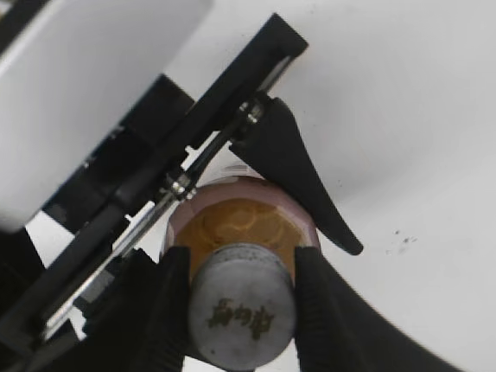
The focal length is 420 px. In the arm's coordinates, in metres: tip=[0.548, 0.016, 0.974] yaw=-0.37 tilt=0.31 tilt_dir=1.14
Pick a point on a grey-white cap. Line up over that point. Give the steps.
Grey-white cap: pixel (240, 306)
Where the gripper would land: (244, 280)
Error right in the picture ≈ -0.002 m
Error up in the picture ≈ -0.002 m
Picture right, in the arm's axes = (cos(yaw), sin(yaw)) = (cos(-0.37), sin(-0.37)) = (0.932, -0.362)
Picture up, in the arm's axes = (-sin(yaw), cos(yaw)) = (0.362, 0.932)
Move = error right × picture right + error up × picture up = -0.002 × (0.932, -0.362) + (-0.002) × (0.362, 0.932) = (-0.003, -0.001) m
Target = tip + move = (0.548, 0.016) + (-0.003, -0.001) = (0.545, 0.015) m
Length of the move = √((-0.003)² + (-0.001)²) = 0.003 m
Lined up before the move (within 0.02 m)? 0.003 < 0.02, so yes
